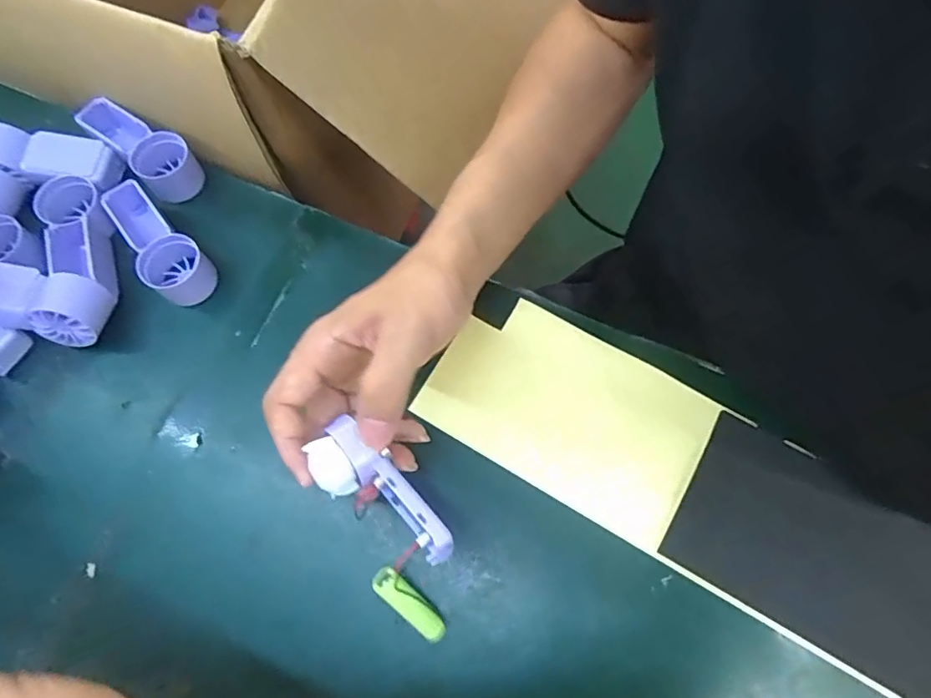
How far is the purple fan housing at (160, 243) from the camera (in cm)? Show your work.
Edges: (102, 194), (205, 301)
Actual span ≈ 10.1 cm
Span in pixels = sqrt((205 - 102)^2 + (301 - 194)^2) = 149 px
Focal length ≈ 550 px
Distance = focal length * actual span / span in pixels = 550 * 10.1 / 149 = 37.3 cm
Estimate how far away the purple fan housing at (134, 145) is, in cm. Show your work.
Edges: (95, 98), (197, 195)
Actual span ≈ 10.4 cm
Span in pixels = sqrt((197 - 95)^2 + (195 - 98)^2) = 141 px
Distance = focal length * actual span / span in pixels = 550 * 10.4 / 141 = 40.6 cm
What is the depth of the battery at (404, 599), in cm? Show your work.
Edges: (376, 573), (443, 637)
Actual span ≈ 5.0 cm
Span in pixels = sqrt((443 - 376)^2 + (637 - 573)^2) = 93 px
Distance = focal length * actual span / span in pixels = 550 * 5.0 / 93 = 29.6 cm
